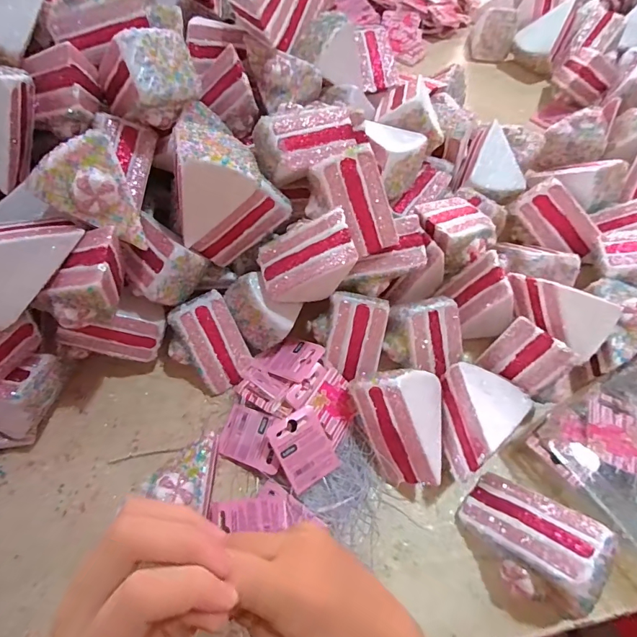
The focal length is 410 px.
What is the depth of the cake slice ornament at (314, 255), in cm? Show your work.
Edges: (260, 282), (354, 244)
Actual span ≈ 8.5 cm
Apparent span = √((354 − 260)² + (282 − 244)²) = 101 px
Distance = focal length × actual span / apparent span = 410 × 8.5 / 101 = 34.5 cm
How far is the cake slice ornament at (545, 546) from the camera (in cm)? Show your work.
Edges: (469, 491), (602, 590)
Actual span ≈ 11.7 cm
Apparent span = √((602 − 469)² + (590 − 491)²) = 166 px
Distance = focal length × actual span / apparent span = 410 × 11.7 / 166 = 28.9 cm
